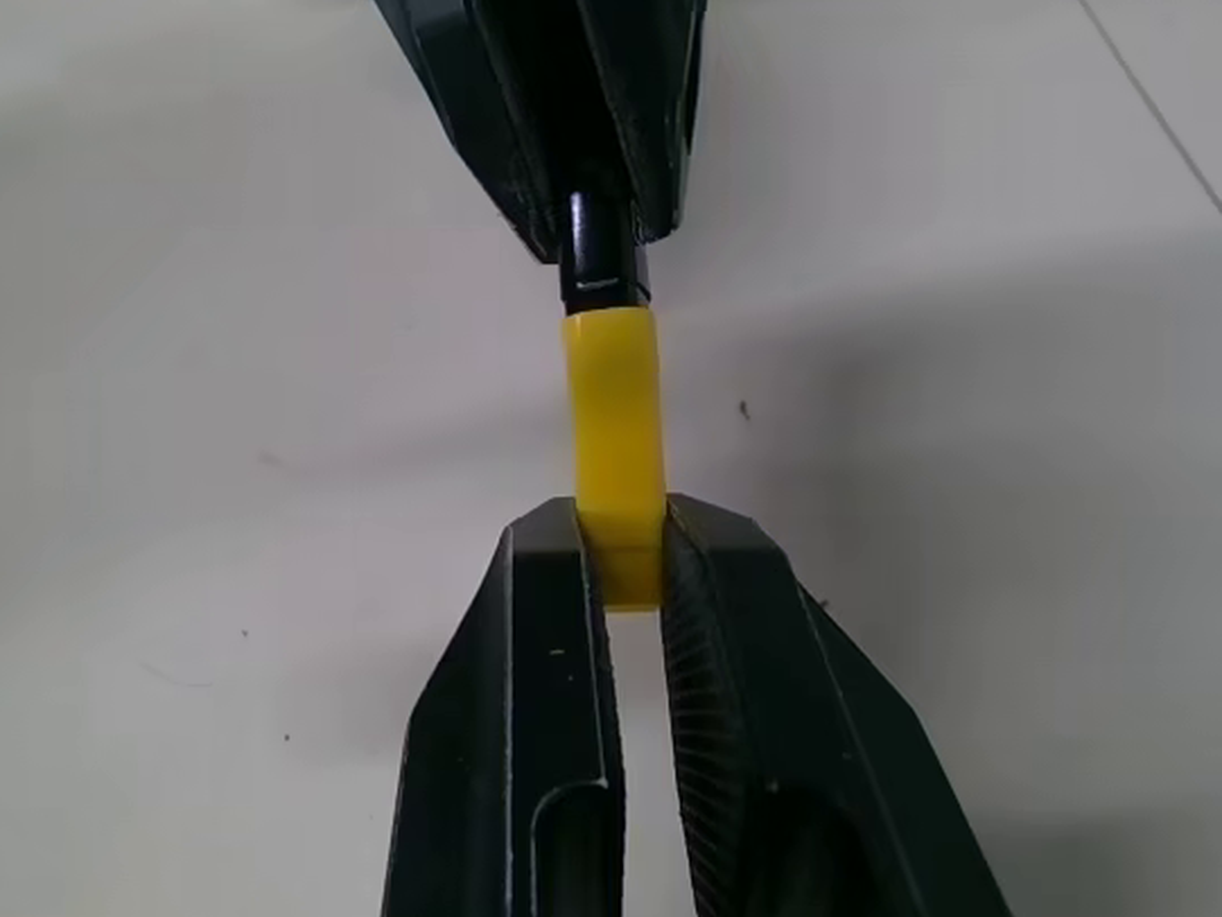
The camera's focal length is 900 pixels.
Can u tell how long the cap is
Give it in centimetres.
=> 3.2 cm
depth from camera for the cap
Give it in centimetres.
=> 9.3 cm
